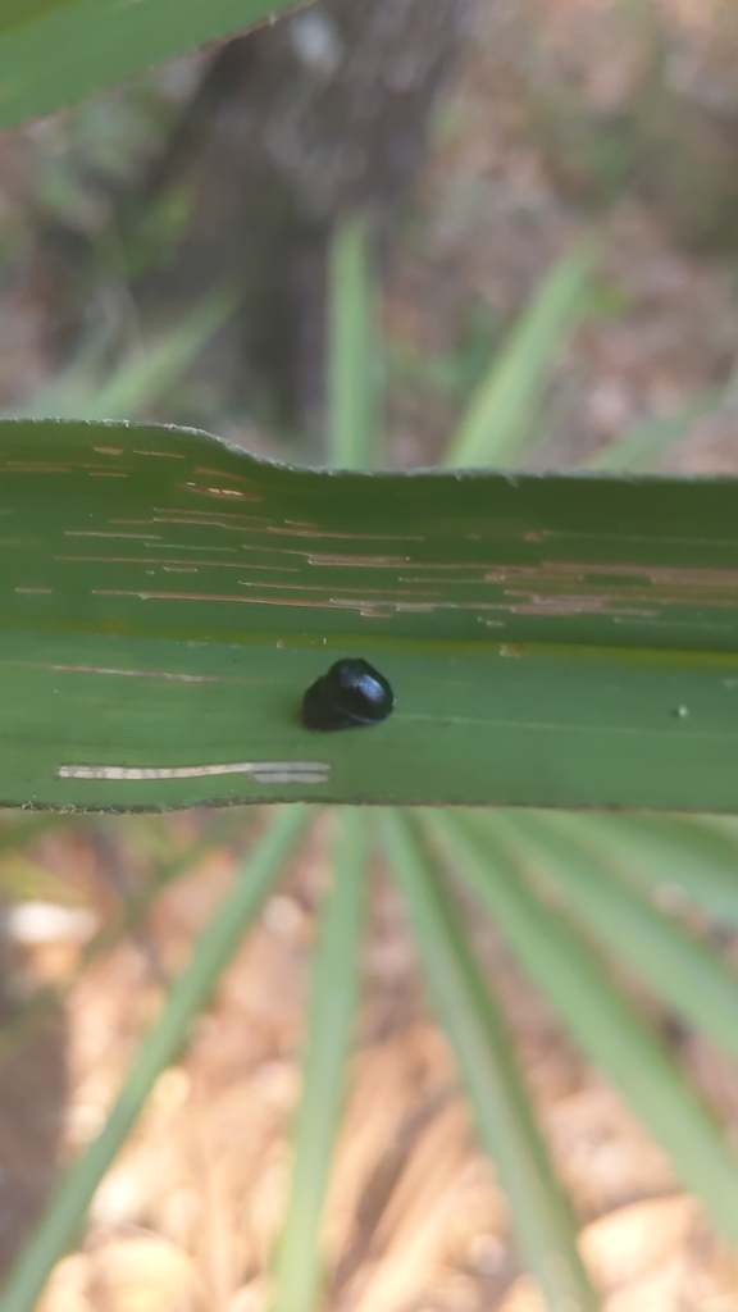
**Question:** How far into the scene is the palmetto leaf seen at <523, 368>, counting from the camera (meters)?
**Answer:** ~0.342 meters

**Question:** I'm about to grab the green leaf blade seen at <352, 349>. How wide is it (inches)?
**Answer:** ~0.7 inches

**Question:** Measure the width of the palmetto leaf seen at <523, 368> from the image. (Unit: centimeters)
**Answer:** ~2.0 centimeters

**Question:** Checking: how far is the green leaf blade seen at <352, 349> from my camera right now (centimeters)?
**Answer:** ~32.9 centimeters

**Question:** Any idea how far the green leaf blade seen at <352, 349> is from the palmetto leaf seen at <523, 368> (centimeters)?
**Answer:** ~6.3 centimeters

